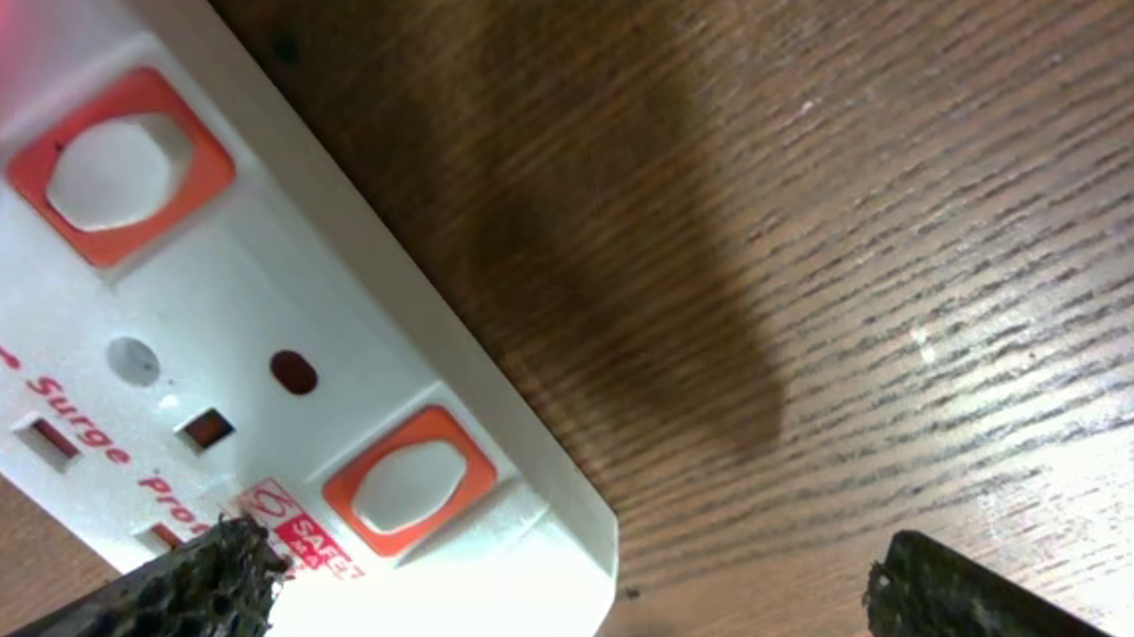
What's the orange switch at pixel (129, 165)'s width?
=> about 0.022 m
